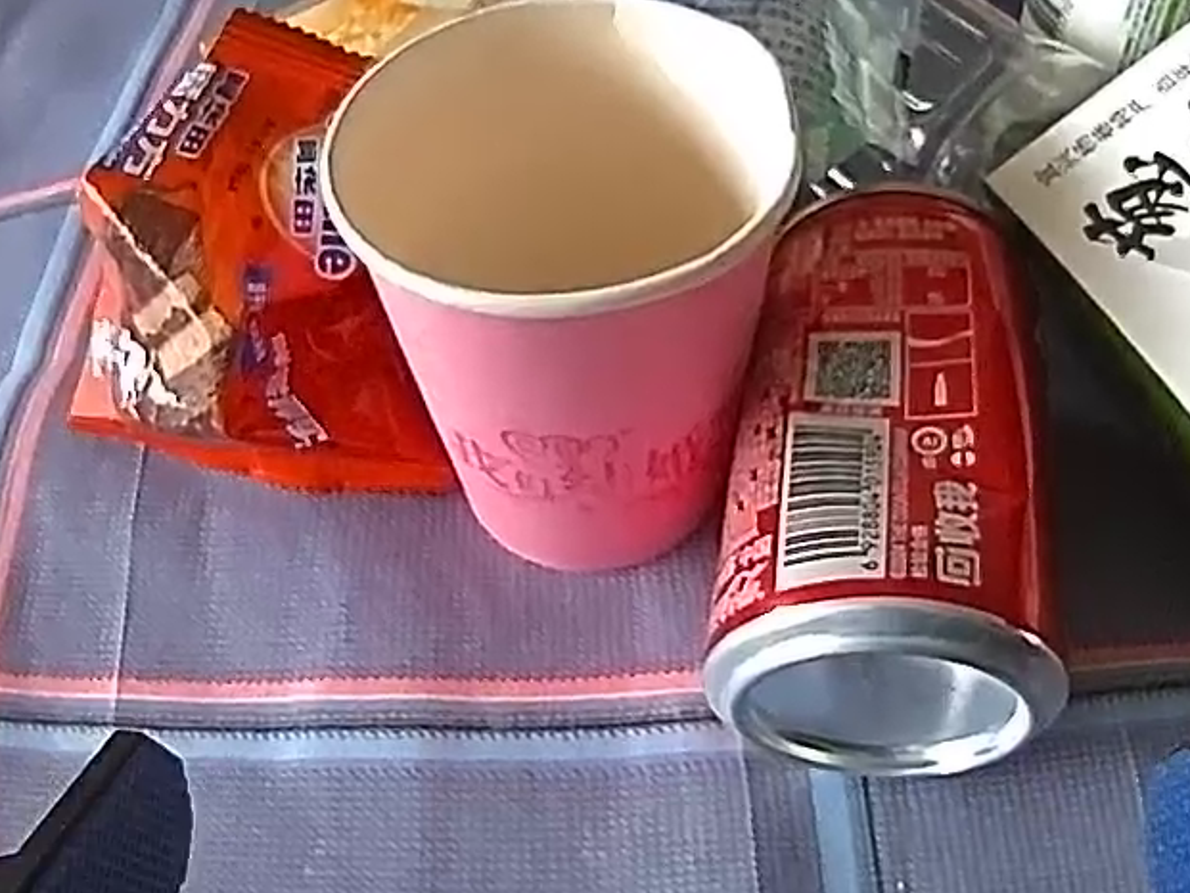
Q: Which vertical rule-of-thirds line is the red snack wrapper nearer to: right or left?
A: Left.
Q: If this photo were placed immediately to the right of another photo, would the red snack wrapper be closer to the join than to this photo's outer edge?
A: Yes.
